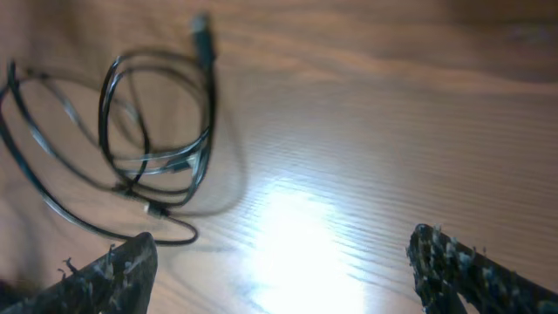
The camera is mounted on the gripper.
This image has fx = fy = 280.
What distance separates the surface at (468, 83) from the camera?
0.197 meters
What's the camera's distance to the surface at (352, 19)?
0.216 meters
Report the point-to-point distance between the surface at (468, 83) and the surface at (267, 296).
0.255 meters
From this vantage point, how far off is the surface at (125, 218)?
0.334 meters
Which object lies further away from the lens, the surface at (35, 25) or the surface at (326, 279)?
the surface at (35, 25)
